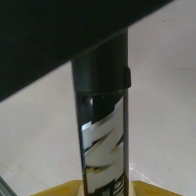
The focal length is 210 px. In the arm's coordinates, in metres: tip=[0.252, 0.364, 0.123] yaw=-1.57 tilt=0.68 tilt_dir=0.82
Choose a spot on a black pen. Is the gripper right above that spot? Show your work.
Black pen: pixel (101, 147)
Going straight down, the gripper lands at: (167, 151)
Gap right in the picture: about 0.013 m (measured parallel to the ground, though from here the point appears left of the landing spot)
Gap up in the picture: about 0.024 m
Picture right, in the arm's axes = (cos(yaw), sin(yaw)) = (cos(-1.57), sin(-1.57)) = (0.001, -1.000)
Picture up, in the arm's axes = (-sin(yaw), cos(yaw)) = (1.000, 0.001)
Move = gap right * picture right + gap up * picture up = 0.013 * (0.001, -1.000) + 0.024 * (1.000, 0.001) = (0.024, -0.013) m
New position = tip + move = (0.252, 0.364) + (0.024, -0.013) = (0.276, 0.351) m
Distance to move = sqrt(0.024^2 + (-0.013)^2) = 0.027 m
Lined up (within 0.02 m)? 0.027 >= 0.02, so no
